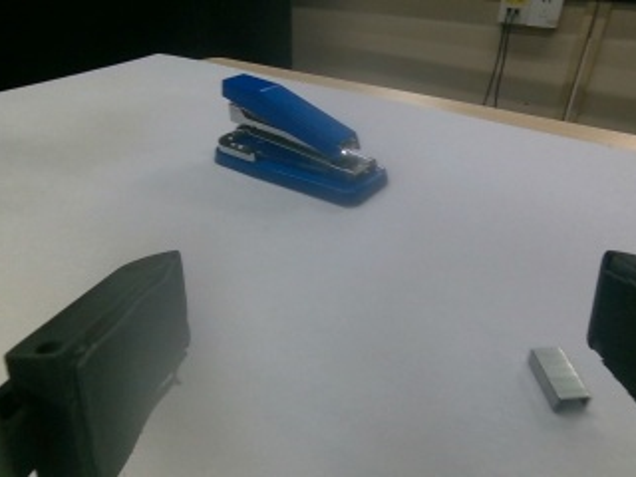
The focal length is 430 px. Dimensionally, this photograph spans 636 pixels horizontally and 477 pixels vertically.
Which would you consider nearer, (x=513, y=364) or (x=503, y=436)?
(x=503, y=436)

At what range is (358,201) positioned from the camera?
279mm

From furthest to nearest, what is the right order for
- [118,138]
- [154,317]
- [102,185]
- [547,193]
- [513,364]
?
1. [118,138]
2. [102,185]
3. [547,193]
4. [513,364]
5. [154,317]

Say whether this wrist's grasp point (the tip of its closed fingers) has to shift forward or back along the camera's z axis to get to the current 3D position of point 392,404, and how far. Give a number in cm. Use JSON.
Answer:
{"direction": "forward", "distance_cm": 5.1}

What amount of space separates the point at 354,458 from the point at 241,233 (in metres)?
0.148

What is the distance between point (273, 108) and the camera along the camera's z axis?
298 mm

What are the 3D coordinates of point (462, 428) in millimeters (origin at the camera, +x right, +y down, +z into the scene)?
(52, 69, 152)

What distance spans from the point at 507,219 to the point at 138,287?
0.775ft

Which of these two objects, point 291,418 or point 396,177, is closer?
point 291,418

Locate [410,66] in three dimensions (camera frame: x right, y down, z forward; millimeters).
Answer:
(327, -606, 1497)

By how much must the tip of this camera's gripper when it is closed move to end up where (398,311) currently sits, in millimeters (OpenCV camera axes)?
(22, 28, 90)

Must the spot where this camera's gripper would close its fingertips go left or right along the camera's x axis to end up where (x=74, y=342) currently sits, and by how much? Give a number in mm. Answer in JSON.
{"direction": "left", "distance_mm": 49}

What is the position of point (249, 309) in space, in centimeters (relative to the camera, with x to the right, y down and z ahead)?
(-3.2, 3.3, 20.8)

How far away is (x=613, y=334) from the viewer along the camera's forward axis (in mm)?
77

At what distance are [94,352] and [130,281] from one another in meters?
0.018

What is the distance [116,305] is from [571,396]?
0.157 metres

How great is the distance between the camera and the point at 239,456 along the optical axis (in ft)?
0.492

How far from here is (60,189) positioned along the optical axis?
312 mm

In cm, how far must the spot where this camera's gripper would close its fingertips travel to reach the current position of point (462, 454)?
8.2

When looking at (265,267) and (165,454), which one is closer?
(165,454)

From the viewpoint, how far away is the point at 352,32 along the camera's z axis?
1556mm

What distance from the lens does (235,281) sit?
0.225 m

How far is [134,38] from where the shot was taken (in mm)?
974

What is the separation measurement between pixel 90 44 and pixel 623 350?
1074 millimetres

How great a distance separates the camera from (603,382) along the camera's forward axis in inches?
6.43

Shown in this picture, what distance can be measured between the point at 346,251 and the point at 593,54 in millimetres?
1363

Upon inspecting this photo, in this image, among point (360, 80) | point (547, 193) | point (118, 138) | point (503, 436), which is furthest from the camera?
point (360, 80)
